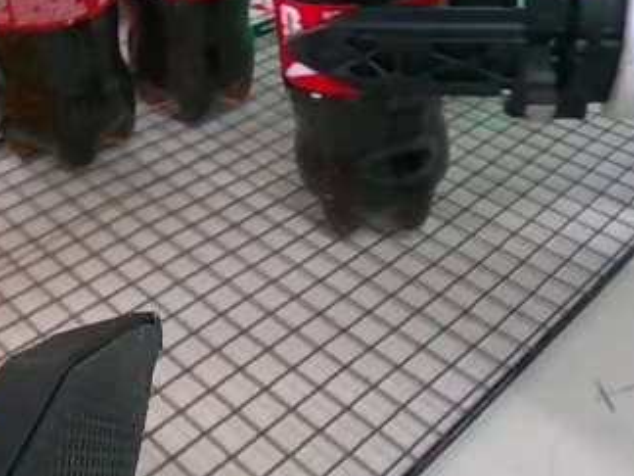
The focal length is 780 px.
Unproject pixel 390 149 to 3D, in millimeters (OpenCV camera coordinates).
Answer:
(26, -32, 279)

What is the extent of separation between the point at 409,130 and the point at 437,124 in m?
0.014

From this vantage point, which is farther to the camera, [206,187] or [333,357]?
[206,187]

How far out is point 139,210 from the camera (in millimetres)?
327

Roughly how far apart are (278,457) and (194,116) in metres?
0.197

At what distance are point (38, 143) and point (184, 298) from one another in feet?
0.349

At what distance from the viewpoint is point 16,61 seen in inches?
12.22

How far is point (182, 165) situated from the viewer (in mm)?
352

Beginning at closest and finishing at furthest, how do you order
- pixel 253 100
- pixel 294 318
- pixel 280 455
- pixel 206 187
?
1. pixel 280 455
2. pixel 294 318
3. pixel 206 187
4. pixel 253 100

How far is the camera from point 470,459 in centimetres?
23.0

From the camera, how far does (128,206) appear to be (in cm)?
32.9

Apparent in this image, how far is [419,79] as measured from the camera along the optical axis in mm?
247

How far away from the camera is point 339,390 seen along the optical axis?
0.823ft

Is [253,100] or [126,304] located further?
[253,100]

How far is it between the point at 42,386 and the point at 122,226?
0.814 feet

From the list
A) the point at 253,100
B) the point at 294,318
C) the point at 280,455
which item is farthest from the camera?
the point at 253,100

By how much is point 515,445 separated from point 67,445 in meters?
0.184

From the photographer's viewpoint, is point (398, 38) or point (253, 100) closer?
point (398, 38)

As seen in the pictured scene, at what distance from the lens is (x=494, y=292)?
0.938ft

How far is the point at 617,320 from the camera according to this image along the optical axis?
0.274 metres

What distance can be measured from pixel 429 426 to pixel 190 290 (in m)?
0.103

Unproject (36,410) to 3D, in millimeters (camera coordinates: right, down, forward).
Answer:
(-26, 16, 73)

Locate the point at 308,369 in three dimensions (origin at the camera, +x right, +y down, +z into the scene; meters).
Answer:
(-0.003, 0.044, 0.259)
